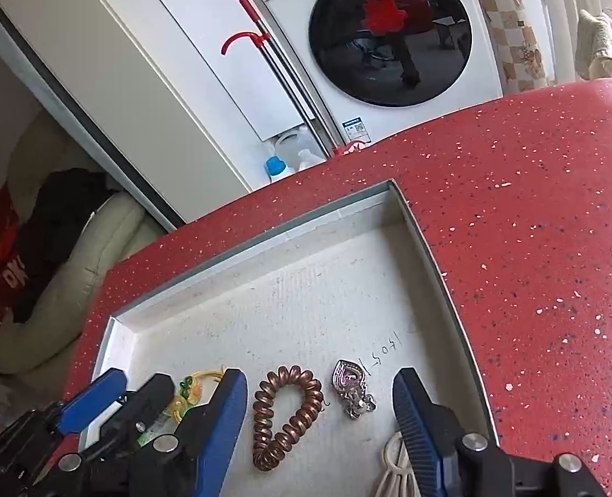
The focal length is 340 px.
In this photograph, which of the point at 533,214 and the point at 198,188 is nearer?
the point at 533,214

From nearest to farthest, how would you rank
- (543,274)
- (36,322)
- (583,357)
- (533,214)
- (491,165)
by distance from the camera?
1. (583,357)
2. (543,274)
3. (533,214)
4. (491,165)
5. (36,322)

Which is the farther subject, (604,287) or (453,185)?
(453,185)

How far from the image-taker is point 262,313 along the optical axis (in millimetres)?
244

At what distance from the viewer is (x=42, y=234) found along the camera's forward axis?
95.9cm

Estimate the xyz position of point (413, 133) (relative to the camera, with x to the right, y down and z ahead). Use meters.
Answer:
(0.104, -0.117, 0.316)

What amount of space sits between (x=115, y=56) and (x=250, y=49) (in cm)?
43.8

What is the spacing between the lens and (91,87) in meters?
0.716

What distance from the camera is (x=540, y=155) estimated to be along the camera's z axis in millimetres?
219

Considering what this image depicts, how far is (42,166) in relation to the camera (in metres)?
1.143

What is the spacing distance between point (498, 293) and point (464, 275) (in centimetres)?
2.5

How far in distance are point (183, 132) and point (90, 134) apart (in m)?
0.307

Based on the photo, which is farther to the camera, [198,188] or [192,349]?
[198,188]

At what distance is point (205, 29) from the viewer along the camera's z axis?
896 millimetres

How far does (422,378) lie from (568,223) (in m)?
0.140

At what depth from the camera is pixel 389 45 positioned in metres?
0.894

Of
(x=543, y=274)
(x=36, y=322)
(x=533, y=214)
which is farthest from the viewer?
(x=36, y=322)

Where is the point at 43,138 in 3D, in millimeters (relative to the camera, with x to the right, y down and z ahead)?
(-1132, -519, 1108)

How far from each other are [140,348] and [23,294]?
1.091 m

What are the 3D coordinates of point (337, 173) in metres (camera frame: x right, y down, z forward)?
(0.031, -0.074, 0.331)

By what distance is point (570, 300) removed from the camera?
14.4 centimetres

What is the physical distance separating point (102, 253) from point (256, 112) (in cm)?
68.2

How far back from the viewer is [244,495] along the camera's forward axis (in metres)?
0.155
